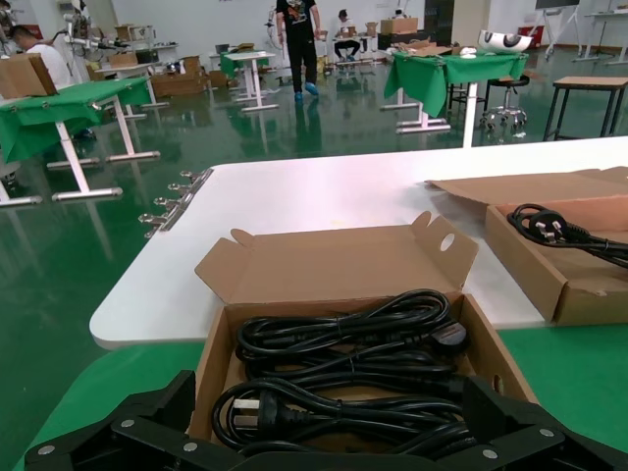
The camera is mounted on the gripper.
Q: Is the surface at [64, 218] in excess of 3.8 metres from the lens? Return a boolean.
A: False
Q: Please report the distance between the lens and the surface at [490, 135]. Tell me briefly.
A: Close to 3.3 metres.
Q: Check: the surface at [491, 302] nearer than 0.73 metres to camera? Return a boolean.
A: True
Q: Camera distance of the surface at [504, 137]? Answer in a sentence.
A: I'd estimate 3.2 metres.
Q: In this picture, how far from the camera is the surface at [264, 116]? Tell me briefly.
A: Somewhere near 4.8 metres.
